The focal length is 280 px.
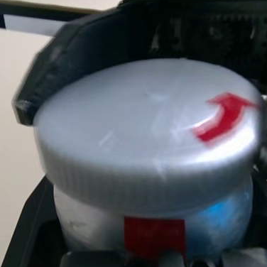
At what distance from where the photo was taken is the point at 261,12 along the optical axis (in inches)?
4.66

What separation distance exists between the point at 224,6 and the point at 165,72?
5.8 cm

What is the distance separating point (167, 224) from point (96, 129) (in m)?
0.027

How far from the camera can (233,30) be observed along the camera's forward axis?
0.410 ft

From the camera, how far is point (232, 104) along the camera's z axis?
70mm

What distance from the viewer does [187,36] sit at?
13.5 centimetres

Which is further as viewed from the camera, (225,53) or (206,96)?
(225,53)

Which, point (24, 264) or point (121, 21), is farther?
point (121, 21)

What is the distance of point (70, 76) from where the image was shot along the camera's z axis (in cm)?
9.7

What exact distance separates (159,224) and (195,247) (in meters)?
0.012

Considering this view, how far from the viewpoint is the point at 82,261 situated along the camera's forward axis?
0.060 metres

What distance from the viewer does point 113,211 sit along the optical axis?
0.196ft

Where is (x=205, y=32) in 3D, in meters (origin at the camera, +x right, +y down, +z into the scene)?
(0.034, -0.047, 0.130)

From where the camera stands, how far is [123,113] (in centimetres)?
7.2

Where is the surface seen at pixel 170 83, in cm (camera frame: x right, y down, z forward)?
(1.1, -1.5, 8.2)
